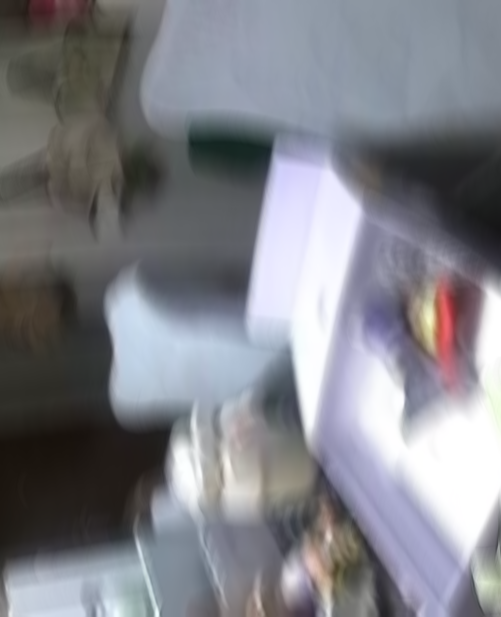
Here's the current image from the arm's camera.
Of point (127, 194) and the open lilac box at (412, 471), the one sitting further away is point (127, 194).
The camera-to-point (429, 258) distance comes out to 38.7 centimeters.
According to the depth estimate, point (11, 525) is 354.9 centimeters from the camera.
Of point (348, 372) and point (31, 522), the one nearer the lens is point (348, 372).
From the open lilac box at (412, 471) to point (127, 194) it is 193.7 centimeters.
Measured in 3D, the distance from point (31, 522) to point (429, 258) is 385.6 centimeters.
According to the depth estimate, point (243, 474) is 58.3 centimeters from the camera.
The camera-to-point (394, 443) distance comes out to 47.6 centimeters.
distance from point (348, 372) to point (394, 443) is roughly 7.3 centimeters
